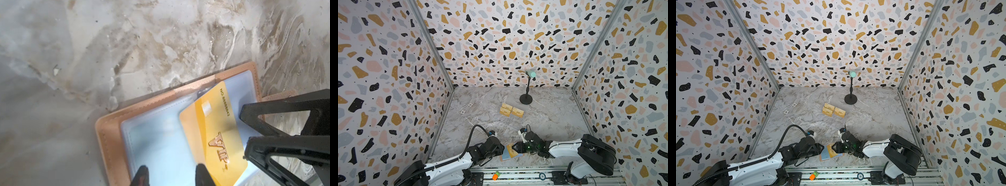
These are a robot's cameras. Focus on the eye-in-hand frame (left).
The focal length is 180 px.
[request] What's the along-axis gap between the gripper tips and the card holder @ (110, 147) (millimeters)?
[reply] 21
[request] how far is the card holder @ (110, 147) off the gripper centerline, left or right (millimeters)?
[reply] 37 left
